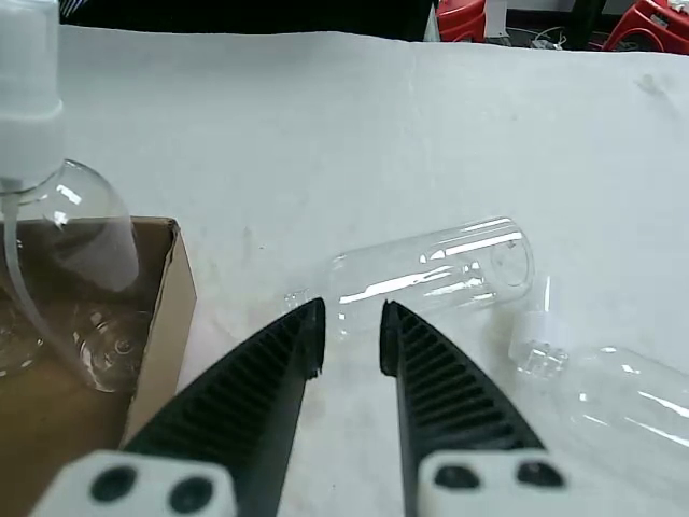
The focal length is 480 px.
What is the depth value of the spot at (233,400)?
9.6 cm
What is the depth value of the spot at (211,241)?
25.2 cm
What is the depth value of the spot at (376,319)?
22.9 cm
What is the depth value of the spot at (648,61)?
39.9 cm
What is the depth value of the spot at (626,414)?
20.7 cm
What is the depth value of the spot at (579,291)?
24.5 cm
